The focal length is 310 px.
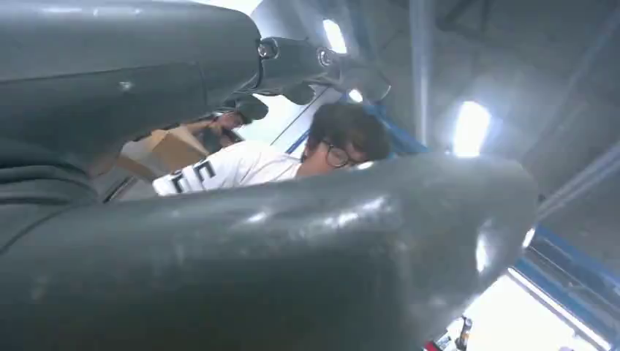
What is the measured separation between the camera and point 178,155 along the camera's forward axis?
1058 mm

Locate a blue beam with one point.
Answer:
(577, 256)
